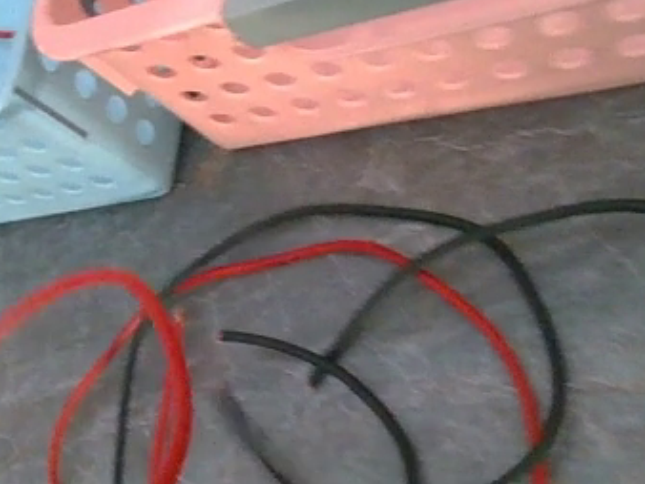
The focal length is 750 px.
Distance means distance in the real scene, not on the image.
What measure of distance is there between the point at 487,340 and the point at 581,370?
0.077 feet

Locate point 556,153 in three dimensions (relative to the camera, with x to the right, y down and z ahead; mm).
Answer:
(62, -24, 206)

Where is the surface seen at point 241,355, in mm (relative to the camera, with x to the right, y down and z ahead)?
(-25, 35, 228)

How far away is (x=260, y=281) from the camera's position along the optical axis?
0.235m

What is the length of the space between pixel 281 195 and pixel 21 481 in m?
0.134

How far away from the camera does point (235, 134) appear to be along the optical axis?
0.242m

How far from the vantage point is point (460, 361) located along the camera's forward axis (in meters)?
0.197

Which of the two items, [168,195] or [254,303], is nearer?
[254,303]

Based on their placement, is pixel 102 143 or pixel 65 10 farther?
pixel 102 143

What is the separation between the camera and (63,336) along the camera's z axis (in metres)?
0.265

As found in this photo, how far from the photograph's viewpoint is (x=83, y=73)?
22.4 cm

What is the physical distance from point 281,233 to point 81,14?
8.8cm

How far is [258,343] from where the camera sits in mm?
212

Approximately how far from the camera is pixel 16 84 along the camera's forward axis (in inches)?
7.59

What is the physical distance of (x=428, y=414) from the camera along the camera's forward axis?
0.196 meters

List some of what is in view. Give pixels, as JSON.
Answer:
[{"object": "black strand", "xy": [407, 458]}]

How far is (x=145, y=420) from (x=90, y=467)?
0.026 m
